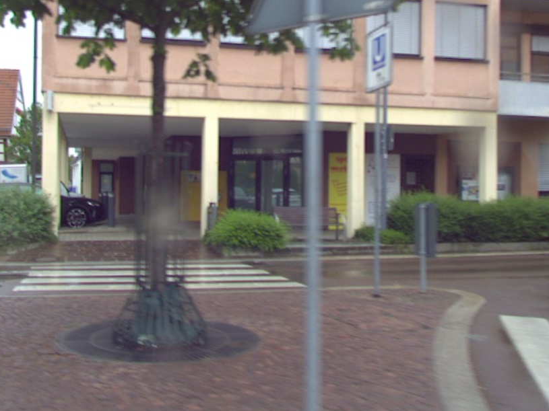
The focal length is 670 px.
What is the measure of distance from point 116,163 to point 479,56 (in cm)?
2405

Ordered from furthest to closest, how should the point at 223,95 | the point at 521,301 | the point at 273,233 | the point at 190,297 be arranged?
the point at 190,297
the point at 223,95
the point at 273,233
the point at 521,301

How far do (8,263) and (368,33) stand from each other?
8769 mm

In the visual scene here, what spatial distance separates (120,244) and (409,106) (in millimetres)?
8520

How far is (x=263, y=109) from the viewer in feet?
56.4

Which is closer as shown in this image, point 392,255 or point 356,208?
point 392,255

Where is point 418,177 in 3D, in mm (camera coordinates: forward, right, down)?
(22547, 4724, -923)

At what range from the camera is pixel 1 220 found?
13957mm

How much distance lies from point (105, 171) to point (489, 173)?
27.6 metres

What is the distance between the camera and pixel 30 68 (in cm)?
1561

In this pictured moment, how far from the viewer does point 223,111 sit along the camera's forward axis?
1687 centimetres

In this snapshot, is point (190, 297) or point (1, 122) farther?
point (1, 122)

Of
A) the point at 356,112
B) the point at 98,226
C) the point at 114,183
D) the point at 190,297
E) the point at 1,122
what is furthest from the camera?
the point at 1,122

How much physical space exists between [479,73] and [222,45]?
730 centimetres

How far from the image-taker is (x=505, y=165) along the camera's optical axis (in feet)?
72.8

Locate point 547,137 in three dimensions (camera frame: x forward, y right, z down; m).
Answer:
(22.71, 8.95, -2.19)

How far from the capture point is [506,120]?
2233cm

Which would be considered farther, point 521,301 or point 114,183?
point 114,183

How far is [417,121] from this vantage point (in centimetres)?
1846

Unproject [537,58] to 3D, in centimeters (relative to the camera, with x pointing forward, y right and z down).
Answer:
(2663, 1019, -557)

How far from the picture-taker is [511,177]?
73.6 ft

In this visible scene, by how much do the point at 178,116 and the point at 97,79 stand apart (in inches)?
84.6

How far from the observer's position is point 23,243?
46.8 ft
